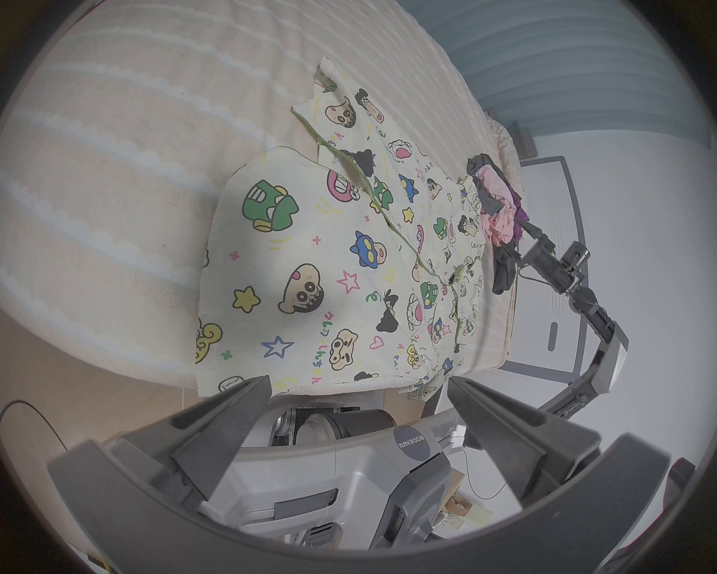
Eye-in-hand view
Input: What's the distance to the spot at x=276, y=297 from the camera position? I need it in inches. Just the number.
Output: 6.2
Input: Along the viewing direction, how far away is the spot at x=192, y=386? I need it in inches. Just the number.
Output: 5.3
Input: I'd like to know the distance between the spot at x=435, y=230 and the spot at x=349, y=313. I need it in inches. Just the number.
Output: 9.8
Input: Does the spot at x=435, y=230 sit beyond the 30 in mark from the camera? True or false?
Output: False.
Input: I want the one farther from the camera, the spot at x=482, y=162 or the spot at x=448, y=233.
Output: spot at x=482, y=162
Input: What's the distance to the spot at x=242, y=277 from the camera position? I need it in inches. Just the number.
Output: 5.6
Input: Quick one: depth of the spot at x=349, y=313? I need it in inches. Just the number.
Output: 8.3
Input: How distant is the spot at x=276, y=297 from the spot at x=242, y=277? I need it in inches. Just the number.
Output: 1.3
